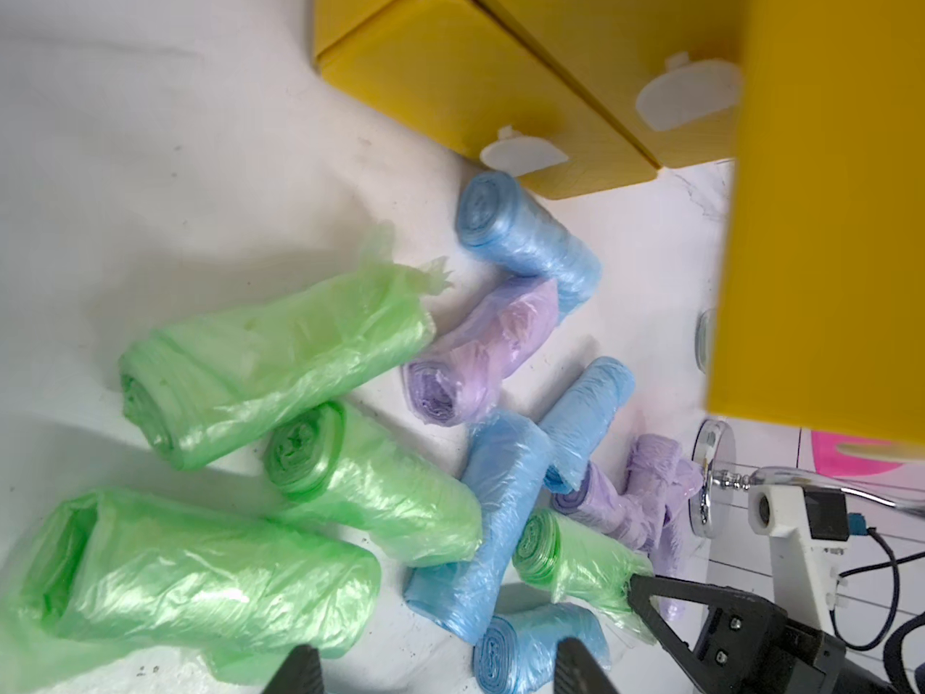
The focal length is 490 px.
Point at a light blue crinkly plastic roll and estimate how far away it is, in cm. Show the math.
Location: (580, 419)
Opposite edges: (551, 407), (603, 436)
Apparent size = sqrt((603 - 551)^2 + (436 - 407)^2) = 60 px
Real size: about 4.0 cm
Depth = focal length * real size / apparent size = 490 * 4.0 / 60 = 32.7 cm
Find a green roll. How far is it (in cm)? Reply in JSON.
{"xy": [347, 479], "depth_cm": 17.1}
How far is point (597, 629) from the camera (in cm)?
33.8
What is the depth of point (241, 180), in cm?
17.2
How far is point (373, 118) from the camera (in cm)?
21.5
